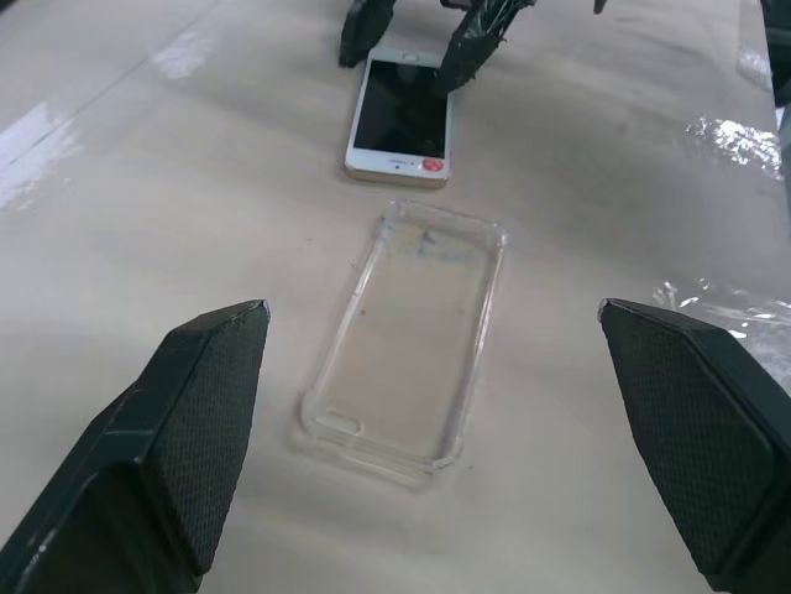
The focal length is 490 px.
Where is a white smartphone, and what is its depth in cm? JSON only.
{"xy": [399, 139], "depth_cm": 25.1}
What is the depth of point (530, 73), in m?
0.303
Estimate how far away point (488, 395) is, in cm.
17.7
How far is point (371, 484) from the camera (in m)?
0.155
